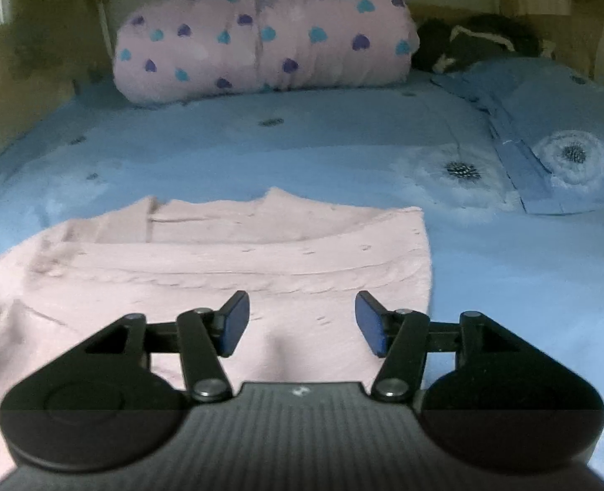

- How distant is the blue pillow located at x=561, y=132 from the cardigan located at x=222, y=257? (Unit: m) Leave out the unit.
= 0.469
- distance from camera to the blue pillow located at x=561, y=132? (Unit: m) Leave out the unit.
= 0.306
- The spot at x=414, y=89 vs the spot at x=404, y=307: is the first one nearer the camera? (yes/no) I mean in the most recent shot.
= No.
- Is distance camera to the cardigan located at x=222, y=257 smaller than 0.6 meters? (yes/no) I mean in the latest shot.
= Yes.
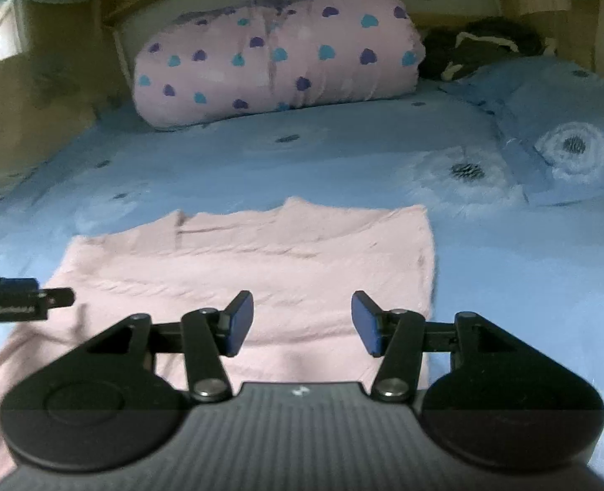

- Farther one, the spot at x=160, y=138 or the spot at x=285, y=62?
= spot at x=160, y=138
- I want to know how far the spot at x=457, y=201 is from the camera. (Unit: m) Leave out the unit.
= 0.313
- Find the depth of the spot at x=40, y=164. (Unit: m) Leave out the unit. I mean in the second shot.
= 0.903
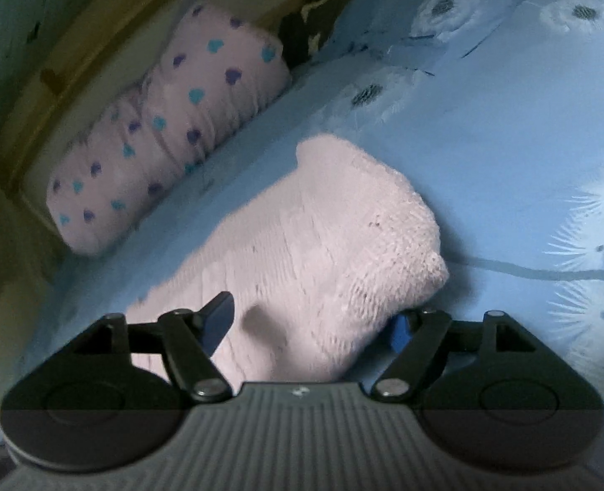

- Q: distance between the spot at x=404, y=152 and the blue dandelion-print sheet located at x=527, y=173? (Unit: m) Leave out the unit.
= 0.107
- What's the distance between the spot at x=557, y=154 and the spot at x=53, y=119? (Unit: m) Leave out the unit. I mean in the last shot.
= 1.596
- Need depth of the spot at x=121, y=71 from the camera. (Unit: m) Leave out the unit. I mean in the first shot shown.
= 0.686
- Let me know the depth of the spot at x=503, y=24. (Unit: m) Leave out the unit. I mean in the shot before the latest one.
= 0.712
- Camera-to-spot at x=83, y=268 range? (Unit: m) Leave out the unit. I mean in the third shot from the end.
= 0.247
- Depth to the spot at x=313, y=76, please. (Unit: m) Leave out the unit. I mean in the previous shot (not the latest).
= 0.684
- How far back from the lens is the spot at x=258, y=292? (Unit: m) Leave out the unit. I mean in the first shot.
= 0.220
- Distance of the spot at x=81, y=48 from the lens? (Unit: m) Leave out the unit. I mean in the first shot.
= 0.963
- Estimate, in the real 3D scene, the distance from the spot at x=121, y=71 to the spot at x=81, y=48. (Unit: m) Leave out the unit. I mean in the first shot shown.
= 0.723
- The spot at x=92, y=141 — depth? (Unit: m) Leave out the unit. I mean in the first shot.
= 0.650
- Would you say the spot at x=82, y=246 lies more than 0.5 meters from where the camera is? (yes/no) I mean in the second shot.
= No.
